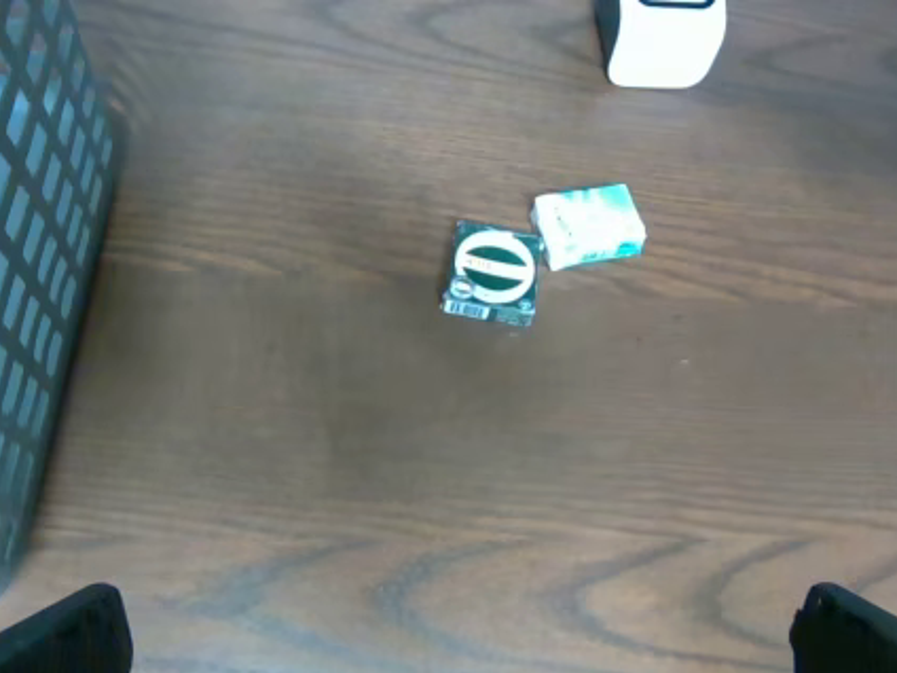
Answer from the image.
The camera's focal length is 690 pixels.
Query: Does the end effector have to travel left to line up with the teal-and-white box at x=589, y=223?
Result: no
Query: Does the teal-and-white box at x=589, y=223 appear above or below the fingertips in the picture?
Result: above
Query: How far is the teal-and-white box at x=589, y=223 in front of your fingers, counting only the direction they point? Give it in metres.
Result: about 0.422 metres
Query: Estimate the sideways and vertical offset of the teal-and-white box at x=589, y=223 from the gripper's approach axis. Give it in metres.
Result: 0.094 metres to the right, 0.042 metres down
